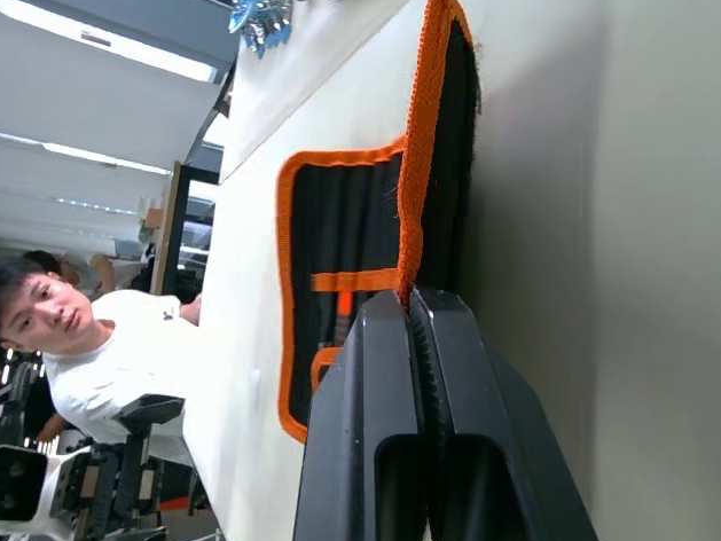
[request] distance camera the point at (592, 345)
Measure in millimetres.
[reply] Roughly 109 mm.
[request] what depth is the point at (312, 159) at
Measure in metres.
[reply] Roughly 0.237 m.
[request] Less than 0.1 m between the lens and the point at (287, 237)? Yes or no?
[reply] No.
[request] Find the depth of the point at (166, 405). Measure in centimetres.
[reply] Roughly 32.0 cm.
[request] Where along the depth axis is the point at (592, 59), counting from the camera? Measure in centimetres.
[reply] Roughly 11.8 cm.
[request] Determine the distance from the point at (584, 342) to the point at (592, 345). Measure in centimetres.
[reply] Roughly 0.2 cm.
